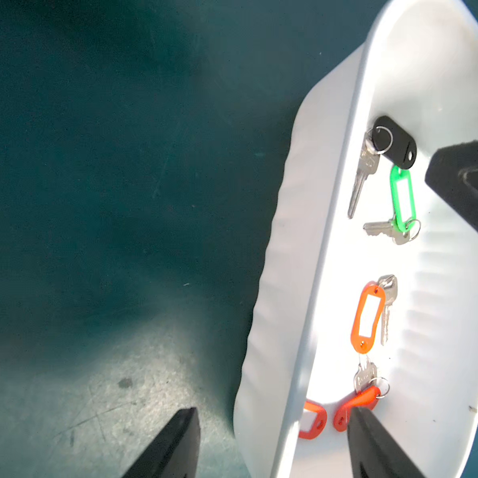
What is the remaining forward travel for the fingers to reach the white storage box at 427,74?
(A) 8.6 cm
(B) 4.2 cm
(A)
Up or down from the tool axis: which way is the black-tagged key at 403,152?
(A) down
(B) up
(B)
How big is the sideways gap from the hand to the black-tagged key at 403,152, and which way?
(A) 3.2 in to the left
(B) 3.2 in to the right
(B)
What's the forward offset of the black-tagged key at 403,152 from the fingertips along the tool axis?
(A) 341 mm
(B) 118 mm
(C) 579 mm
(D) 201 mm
(B)
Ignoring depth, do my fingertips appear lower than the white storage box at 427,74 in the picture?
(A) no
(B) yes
(B)
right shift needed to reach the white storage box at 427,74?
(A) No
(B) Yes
(B)
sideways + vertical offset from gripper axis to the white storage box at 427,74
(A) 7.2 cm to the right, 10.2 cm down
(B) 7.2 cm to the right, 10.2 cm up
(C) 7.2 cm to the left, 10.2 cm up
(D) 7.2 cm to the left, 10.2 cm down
(B)
